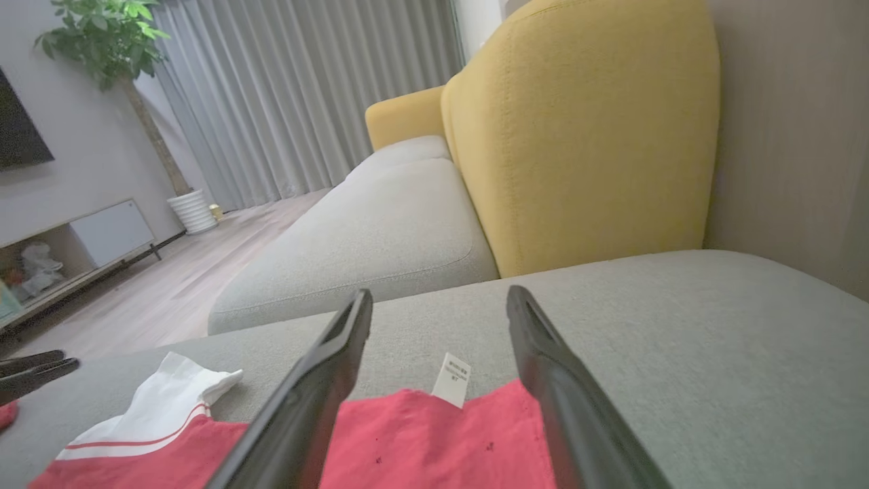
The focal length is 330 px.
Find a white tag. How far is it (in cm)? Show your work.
Position in the image: (454, 378)
Opposite edges: (446, 401), (461, 360)
Span in pixels = sqrt((461 - 446)**2 + (401 - 360)**2) = 44 px
Real span ~ 3.1 cm
Depth = focal length * real span / span in pixels = 330 * 3.1 / 44 = 23.2 cm
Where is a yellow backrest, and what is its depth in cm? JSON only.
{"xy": [584, 135], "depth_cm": 41.8}
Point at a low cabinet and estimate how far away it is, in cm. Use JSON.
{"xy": [88, 238], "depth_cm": 199.6}
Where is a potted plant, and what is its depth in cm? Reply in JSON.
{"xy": [102, 41], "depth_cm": 231.3}
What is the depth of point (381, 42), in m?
3.120
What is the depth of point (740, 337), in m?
0.243
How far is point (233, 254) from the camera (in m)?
2.172
